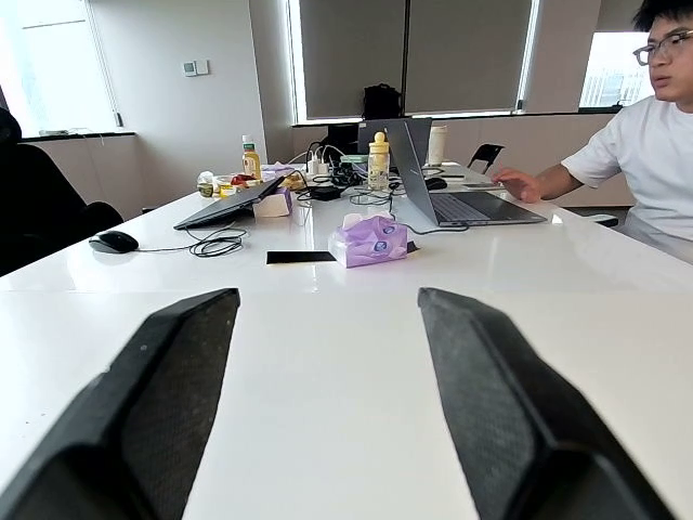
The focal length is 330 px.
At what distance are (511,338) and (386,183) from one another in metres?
1.14

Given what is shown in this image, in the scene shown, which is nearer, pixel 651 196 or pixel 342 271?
pixel 342 271

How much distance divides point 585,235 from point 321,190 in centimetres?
72.1

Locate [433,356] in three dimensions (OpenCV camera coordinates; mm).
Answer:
(26, 22, 91)

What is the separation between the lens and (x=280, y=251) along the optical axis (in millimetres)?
624

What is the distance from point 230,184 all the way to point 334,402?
1051mm

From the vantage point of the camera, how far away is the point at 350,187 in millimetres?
1183

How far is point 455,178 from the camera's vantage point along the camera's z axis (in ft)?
4.09

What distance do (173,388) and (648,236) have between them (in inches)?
43.48

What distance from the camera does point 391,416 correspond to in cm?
27.3

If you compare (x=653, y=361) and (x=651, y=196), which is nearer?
(x=653, y=361)

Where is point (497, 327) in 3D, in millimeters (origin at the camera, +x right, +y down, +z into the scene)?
(33, 10, 68)

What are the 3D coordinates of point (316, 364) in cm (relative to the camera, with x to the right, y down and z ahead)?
(-2.2, 8.8, 33.6)

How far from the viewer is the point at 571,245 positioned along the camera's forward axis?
0.62 meters

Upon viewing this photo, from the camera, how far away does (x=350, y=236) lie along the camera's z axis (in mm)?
559

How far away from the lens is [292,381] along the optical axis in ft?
1.03

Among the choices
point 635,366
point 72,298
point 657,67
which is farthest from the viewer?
point 657,67

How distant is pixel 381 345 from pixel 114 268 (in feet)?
1.70

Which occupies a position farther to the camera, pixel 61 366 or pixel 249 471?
pixel 61 366

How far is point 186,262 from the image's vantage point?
608mm

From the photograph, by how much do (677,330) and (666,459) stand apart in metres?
0.21

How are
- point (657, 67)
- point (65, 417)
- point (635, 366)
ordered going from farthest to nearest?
point (657, 67), point (635, 366), point (65, 417)

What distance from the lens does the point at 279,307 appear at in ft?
1.47
